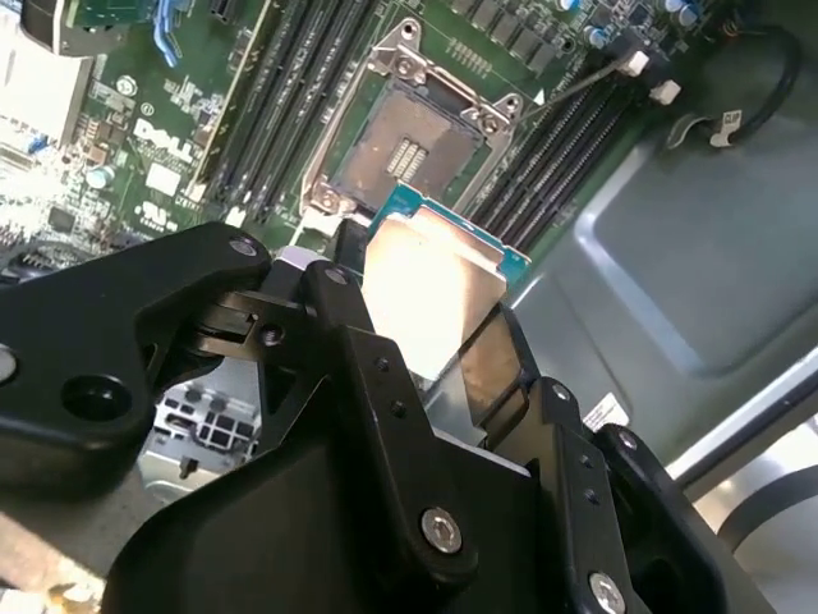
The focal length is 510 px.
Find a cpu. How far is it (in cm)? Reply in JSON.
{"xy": [428, 288], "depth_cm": 14.3}
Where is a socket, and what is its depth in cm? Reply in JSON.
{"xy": [409, 146], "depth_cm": 23.6}
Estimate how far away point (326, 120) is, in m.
0.229
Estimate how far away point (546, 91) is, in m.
0.228
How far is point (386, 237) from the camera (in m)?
0.136
